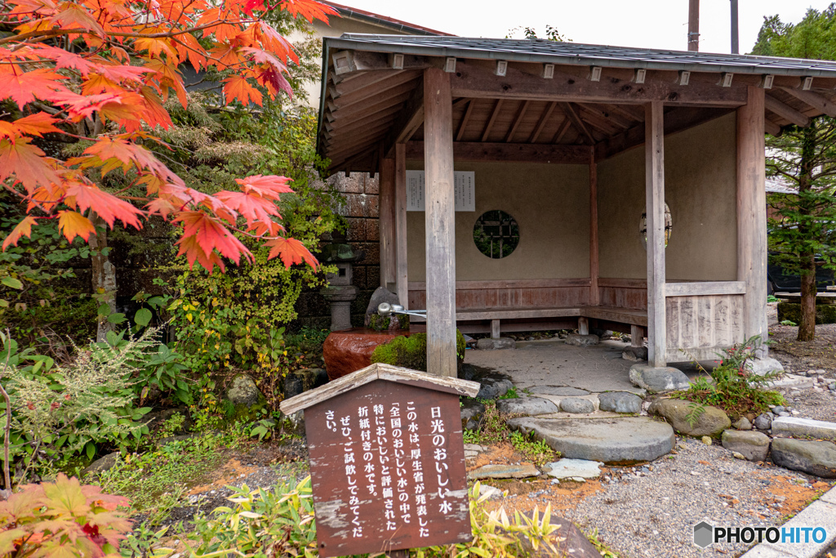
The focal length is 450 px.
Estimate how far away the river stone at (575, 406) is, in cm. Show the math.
Endpoints: (559, 405), (594, 405)
Actual size ≈ 35.5 cm
Size in pixels = 594 - 559 = 35 px
Depth = focal length · actual size / size in pixels = 450 · 35.5 / 35 = 456.4 cm
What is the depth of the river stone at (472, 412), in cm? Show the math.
Endpoints: (472, 398), (472, 430)
Actual size ≈ 31.1 cm
Size in pixels = 430 - 398 = 32 px
Depth = focal length · actual size / size in pixels = 450 · 31.1 / 32 = 437.3 cm
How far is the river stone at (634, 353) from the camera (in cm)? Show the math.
Endpoints: (622, 353), (647, 354)
Actual size ≈ 36.9 cm
Size in pixels = √((647 - 622)² + (354 - 353)²) = 25 px
Depth = focal length · actual size / size in pixels = 450 · 36.9 / 25 = 664.2 cm
